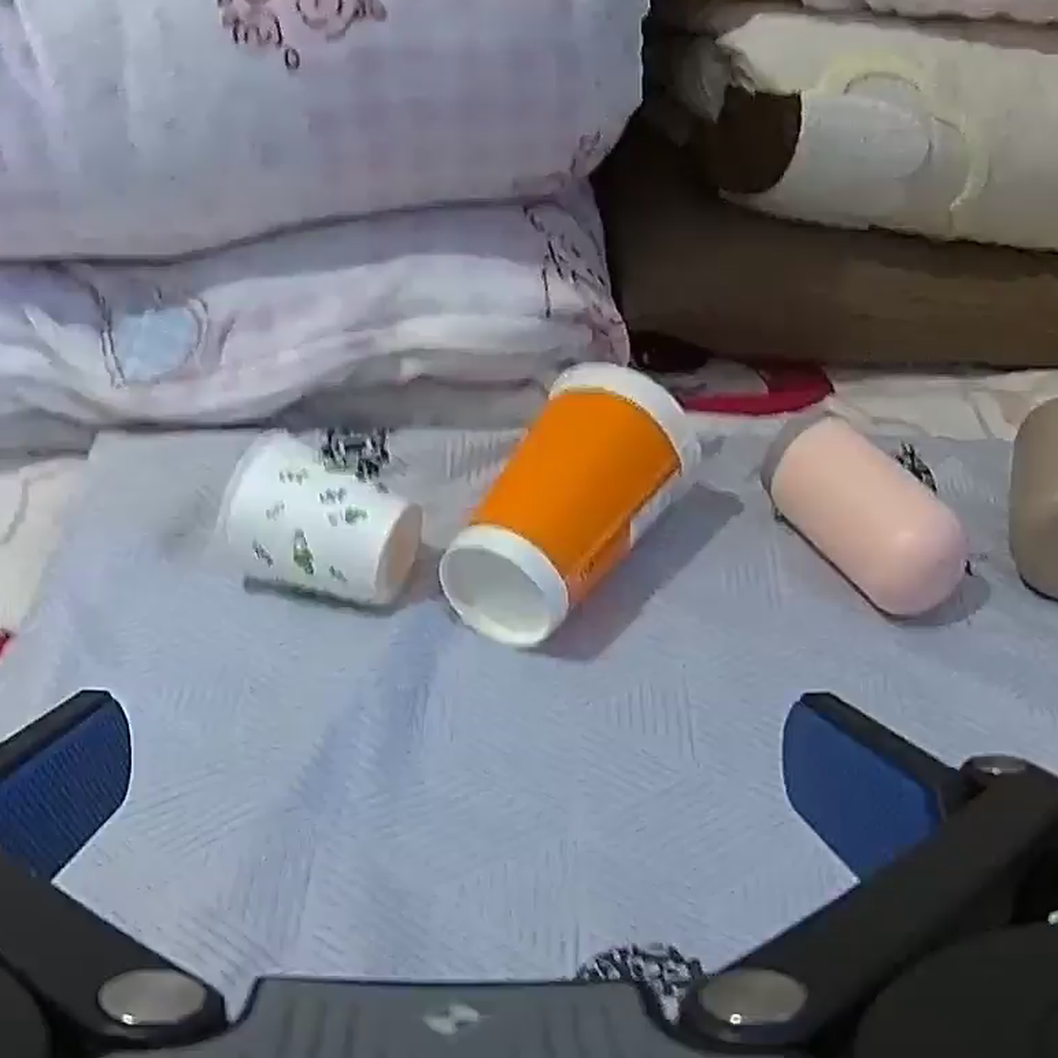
### If this photo were flipped top-to-bottom, would the orange cup at column 605, row 461 be to the left or right of the leaf-print paper cup at column 299, row 522?
right

### If the camera turned away from the leaf-print paper cup at column 299, row 522 by mistake, from which edge of the view would the leaf-print paper cup at column 299, row 522 leave, right or left?
left

